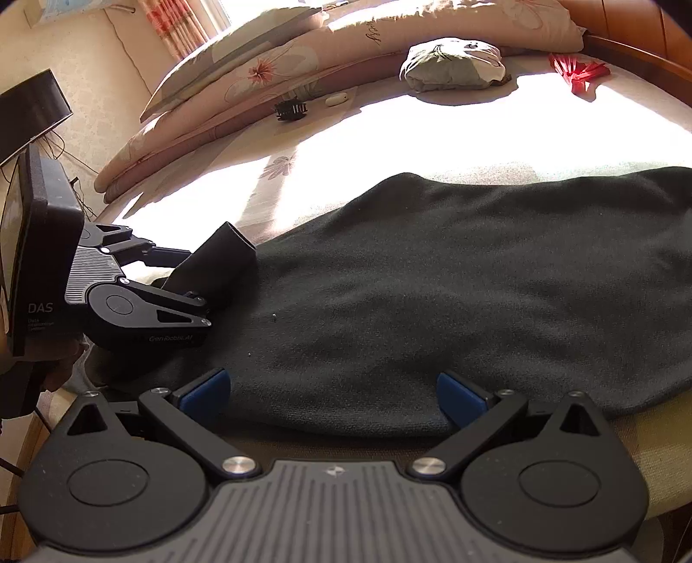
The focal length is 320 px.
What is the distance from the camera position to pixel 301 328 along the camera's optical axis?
195mm

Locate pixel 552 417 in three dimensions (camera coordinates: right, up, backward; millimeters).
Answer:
(57, -32, -67)

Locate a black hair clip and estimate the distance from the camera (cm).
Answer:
(292, 110), 66.5 cm

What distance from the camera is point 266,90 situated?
2.508 ft

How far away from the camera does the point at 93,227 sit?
19.3 cm

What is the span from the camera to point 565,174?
216mm

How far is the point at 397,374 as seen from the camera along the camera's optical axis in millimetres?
153

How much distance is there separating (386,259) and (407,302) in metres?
0.044

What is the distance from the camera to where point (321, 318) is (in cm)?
19.5

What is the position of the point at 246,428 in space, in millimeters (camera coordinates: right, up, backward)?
(-53, -77, -174)

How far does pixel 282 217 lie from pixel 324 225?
0.337 ft

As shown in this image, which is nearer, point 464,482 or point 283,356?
point 464,482

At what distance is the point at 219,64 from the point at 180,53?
1939mm

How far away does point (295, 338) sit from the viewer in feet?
0.630

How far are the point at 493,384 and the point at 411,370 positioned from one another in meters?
0.041

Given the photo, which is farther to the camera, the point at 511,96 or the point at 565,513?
the point at 511,96

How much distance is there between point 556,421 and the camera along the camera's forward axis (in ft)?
0.210

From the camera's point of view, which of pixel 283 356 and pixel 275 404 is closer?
pixel 275 404
